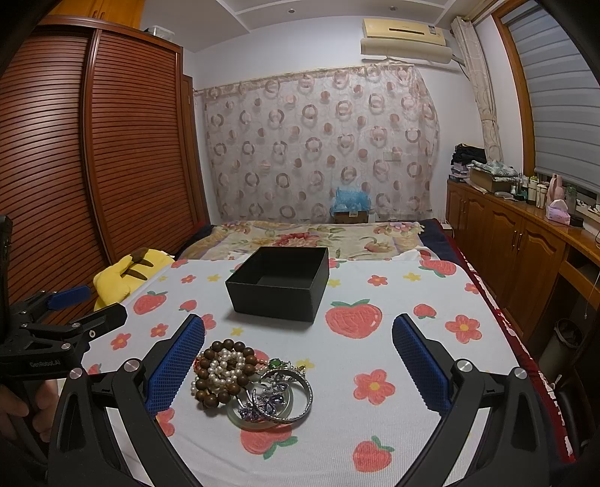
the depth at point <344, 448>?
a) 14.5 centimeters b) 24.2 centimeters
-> a
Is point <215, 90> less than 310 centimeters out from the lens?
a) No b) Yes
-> b
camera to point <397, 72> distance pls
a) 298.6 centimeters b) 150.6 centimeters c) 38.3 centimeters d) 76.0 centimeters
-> b
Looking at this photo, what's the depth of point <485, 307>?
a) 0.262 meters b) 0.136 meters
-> a
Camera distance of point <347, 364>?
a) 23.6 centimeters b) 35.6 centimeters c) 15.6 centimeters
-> a
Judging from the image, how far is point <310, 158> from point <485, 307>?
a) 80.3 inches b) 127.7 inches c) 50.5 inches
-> a
